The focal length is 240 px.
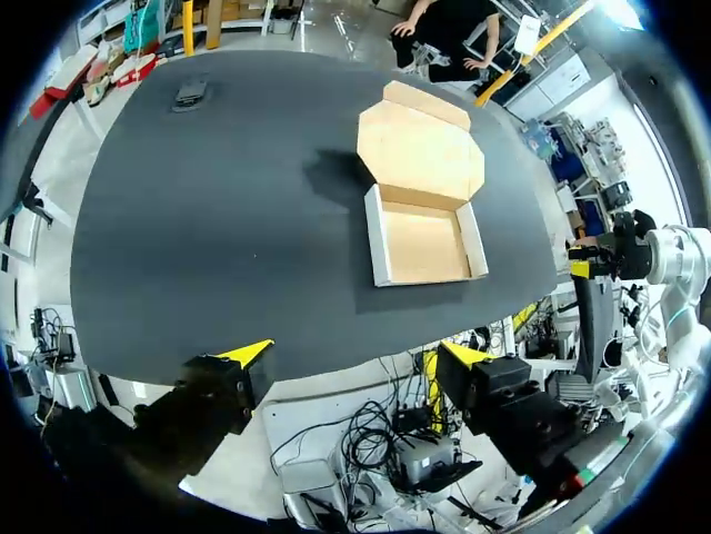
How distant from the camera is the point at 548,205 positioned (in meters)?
2.382

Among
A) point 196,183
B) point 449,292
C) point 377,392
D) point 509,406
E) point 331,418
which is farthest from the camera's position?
point 377,392

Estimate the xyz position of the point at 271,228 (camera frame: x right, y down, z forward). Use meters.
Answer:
(-0.113, -0.043, 0.293)

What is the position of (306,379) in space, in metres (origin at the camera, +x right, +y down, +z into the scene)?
(-0.225, 0.519, 0.919)

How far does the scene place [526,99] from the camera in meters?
2.418

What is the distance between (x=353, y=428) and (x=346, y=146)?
41.22 inches

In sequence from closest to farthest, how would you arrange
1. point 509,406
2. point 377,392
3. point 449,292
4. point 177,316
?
point 509,406
point 177,316
point 449,292
point 377,392

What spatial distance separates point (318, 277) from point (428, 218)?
21.5cm

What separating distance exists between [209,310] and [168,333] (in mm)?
69

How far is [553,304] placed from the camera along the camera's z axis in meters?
1.697

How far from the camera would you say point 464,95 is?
228.1 cm

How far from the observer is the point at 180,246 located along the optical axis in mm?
242

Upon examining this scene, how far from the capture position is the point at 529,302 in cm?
46.1

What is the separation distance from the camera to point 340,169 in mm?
352

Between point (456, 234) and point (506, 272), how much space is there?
0.551 feet

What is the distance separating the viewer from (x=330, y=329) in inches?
11.44

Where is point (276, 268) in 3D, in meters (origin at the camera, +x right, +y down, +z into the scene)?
(-0.103, 0.009, 0.284)

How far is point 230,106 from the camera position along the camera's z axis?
30.9cm

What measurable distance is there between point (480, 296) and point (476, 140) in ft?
1.469

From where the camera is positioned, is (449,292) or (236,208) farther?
(449,292)

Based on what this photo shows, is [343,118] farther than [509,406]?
Yes

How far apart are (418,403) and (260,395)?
1163 mm
